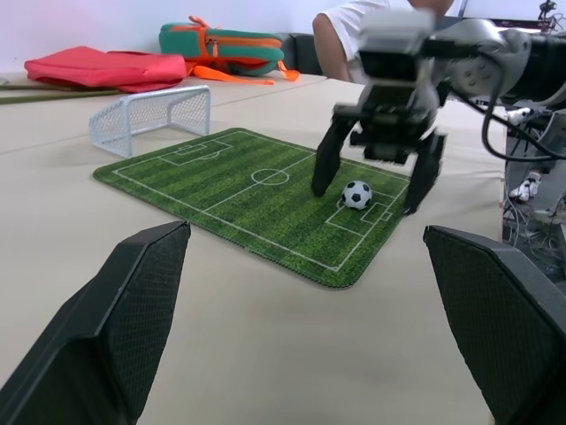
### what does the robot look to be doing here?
The other arm's gripper seems to be picking up or placing the small soccer ball on the toy field.

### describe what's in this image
A wrist-camera view of a table with a mini soccer field mat, a small soccer ball, a white toy goal, red and teal bags at the back, and another robot arm's gripper reaching over the mat.

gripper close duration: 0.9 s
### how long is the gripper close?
0.9 s

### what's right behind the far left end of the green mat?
A small white goal with a net sits next to that end of the mat.

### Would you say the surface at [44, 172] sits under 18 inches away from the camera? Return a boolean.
True

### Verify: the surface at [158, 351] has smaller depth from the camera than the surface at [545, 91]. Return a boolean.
True

